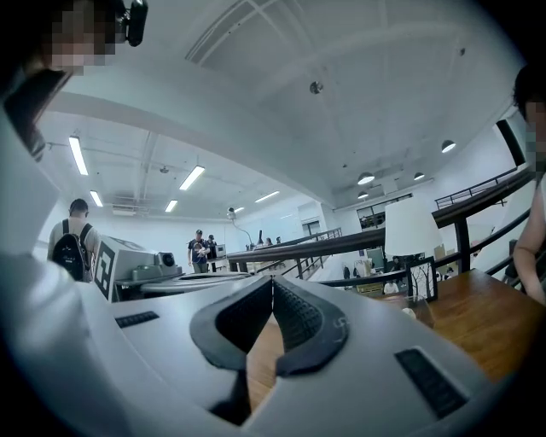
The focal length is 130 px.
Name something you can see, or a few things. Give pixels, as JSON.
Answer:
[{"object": "lamp", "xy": [409, 235]}]

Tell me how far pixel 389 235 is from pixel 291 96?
2739 mm

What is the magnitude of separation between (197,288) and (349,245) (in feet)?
2.09

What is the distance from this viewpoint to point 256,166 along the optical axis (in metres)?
1.96

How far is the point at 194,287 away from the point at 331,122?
3.65m

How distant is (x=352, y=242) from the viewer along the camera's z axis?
549 mm

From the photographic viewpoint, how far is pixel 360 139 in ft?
10.09

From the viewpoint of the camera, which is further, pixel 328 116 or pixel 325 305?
pixel 328 116

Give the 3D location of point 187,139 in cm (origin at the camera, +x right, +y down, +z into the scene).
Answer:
(-90.4, -78.7, 107.6)

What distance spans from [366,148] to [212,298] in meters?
5.07

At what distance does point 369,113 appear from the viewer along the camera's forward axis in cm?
221.3

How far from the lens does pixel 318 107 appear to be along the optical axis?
2.14 metres

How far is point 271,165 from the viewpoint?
2.09m

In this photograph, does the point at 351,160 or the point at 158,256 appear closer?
the point at 158,256

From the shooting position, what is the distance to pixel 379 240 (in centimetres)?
47.7

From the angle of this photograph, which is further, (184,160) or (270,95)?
(184,160)

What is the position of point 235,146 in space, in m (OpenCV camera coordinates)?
(-0.503, -0.882, 1.498)

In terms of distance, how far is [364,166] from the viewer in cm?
431.6
